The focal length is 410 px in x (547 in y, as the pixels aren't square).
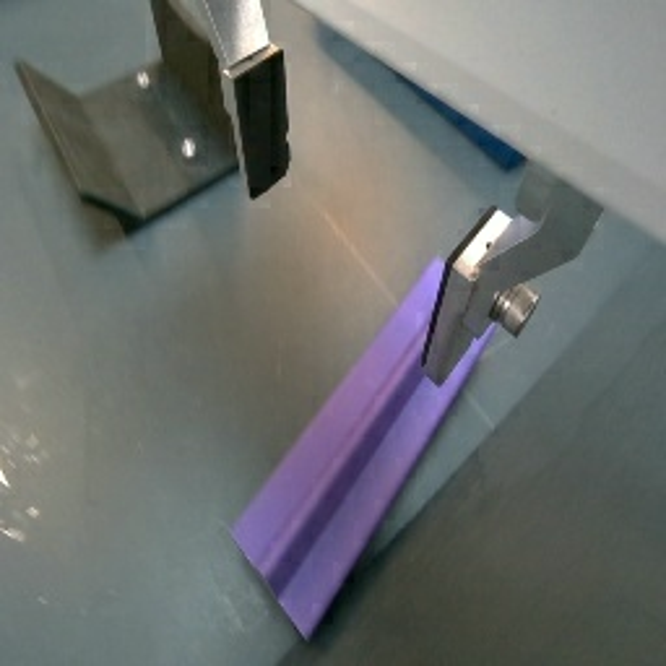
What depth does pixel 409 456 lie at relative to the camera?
175 millimetres

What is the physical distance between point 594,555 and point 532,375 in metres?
0.11

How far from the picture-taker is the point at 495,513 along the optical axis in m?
0.16

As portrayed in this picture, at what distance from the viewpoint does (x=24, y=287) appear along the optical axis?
239 mm

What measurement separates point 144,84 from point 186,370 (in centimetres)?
19.2

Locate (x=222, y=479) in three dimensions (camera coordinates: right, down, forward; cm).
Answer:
(-5.0, 5.4, 19.6)

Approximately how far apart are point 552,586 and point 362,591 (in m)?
0.07

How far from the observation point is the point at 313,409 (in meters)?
0.21

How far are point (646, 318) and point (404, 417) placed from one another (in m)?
0.14

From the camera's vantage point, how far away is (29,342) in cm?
22.3

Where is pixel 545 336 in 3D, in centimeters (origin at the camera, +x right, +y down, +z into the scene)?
(13.0, 0.2, 23.9)

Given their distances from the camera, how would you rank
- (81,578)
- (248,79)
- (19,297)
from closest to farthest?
(248,79) < (81,578) < (19,297)

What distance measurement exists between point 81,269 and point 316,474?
18.0 cm

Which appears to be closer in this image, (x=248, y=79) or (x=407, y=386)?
(x=248, y=79)

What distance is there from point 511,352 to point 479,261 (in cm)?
14.5

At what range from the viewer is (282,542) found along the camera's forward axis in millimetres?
151

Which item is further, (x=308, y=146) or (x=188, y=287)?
(x=308, y=146)

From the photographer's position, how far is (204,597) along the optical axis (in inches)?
6.87

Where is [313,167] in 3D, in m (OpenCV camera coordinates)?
(-0.009, -0.089, 0.293)

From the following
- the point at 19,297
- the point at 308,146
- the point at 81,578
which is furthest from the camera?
the point at 308,146

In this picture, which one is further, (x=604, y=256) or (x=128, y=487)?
(x=604, y=256)

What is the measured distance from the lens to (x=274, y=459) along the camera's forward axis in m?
0.20

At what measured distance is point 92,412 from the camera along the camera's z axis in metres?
0.21
